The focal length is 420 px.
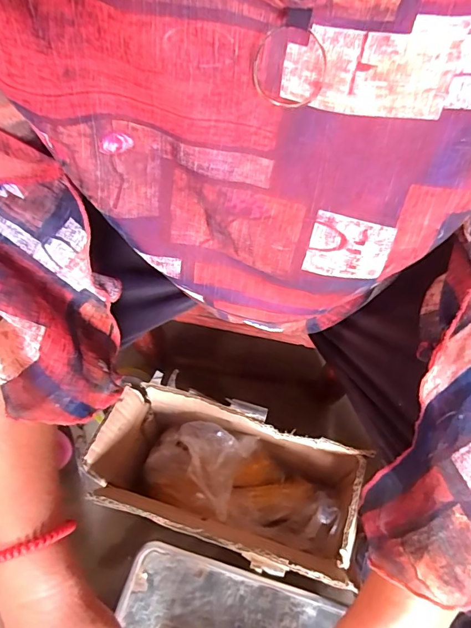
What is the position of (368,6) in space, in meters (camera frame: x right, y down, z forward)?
(0.059, -0.137, 0.188)

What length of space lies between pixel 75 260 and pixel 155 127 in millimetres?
100

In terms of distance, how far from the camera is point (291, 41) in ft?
0.689

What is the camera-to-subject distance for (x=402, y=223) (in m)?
0.223

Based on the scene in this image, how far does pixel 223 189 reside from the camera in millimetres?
249

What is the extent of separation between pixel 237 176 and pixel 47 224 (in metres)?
0.117

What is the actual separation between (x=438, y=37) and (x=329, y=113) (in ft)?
0.182

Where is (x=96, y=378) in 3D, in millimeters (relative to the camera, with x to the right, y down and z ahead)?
(-94, 44, 286)

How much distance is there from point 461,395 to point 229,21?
0.775ft

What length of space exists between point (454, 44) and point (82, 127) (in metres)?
0.176

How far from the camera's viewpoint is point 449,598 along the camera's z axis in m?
0.224

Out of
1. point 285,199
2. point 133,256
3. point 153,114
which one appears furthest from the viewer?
point 133,256

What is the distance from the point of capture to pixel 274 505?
60.4cm

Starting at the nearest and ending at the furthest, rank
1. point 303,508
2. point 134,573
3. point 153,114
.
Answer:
1. point 153,114
2. point 134,573
3. point 303,508

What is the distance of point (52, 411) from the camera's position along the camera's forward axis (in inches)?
10.36

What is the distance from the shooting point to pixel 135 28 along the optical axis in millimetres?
185

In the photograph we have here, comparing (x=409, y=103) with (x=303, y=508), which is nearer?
(x=409, y=103)

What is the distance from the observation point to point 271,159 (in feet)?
0.804

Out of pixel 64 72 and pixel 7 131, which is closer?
pixel 64 72

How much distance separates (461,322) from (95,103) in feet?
0.797

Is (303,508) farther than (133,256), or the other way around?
(303,508)

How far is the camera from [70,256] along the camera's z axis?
27.1cm

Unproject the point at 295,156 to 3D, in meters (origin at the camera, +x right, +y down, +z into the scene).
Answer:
(0.033, -0.088, 0.235)
